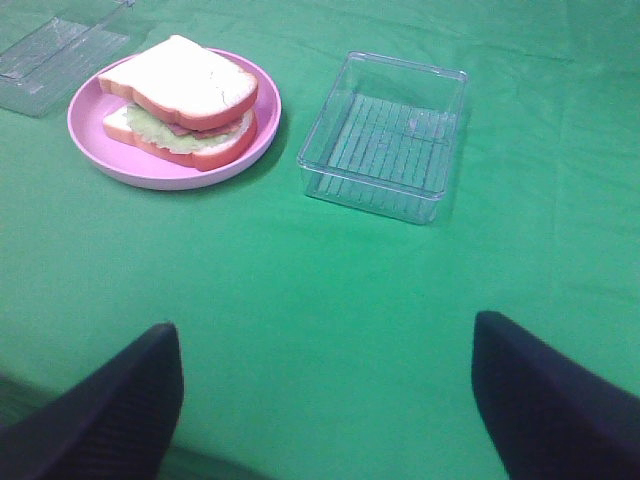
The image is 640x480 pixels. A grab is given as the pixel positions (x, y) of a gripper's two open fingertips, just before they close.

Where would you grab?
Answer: [[302, 128], [341, 132]]

